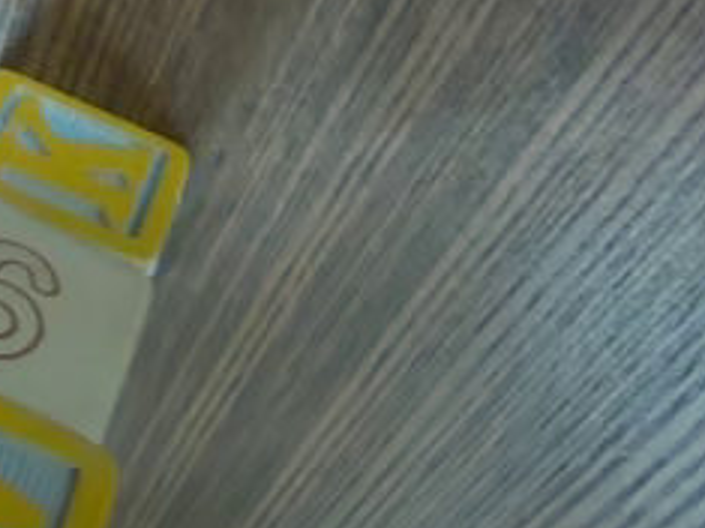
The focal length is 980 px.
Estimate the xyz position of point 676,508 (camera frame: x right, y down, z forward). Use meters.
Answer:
(0.055, 0.042, 0.173)

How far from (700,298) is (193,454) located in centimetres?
8.6

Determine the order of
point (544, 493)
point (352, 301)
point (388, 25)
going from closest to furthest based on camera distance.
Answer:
point (388, 25), point (352, 301), point (544, 493)

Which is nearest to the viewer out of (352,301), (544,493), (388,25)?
(388,25)

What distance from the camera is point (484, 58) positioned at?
129mm

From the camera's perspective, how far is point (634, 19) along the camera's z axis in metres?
0.13

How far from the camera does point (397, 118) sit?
5.26 inches

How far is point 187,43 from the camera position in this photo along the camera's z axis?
12.8 cm

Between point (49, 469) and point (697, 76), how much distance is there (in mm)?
93

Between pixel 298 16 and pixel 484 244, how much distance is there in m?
0.04

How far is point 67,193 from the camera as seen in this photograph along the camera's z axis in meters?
0.11

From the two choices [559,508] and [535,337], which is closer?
[535,337]

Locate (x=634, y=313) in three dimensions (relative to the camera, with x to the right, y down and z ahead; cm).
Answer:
(4.1, 0.8, 15.0)

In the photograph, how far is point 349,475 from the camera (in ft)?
0.56

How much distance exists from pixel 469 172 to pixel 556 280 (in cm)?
2.2

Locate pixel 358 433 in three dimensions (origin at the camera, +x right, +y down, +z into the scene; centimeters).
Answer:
(0.1, 2.9, 16.6)

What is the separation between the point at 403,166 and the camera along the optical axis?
0.452 ft

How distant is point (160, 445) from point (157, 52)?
7.3 centimetres

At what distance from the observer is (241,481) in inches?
6.84

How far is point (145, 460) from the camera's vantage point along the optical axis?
0.17 m

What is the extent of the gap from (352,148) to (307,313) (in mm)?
29
